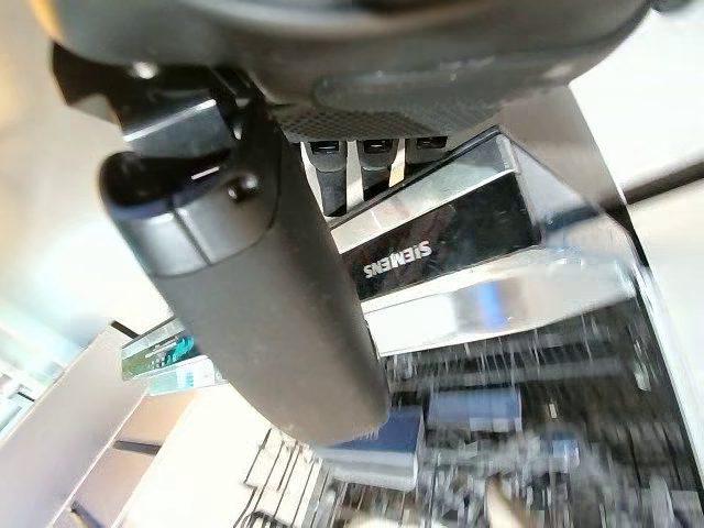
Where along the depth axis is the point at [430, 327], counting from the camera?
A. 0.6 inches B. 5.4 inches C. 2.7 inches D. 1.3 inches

B.

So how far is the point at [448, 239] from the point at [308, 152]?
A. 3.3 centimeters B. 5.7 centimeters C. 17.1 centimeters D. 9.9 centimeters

B.

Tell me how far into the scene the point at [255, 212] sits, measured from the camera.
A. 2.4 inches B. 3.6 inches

A.

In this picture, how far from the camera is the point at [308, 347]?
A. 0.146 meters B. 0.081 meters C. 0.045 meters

B.

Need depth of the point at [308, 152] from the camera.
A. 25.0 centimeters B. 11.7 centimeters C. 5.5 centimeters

B.

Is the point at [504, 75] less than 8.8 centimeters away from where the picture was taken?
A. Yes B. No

A.

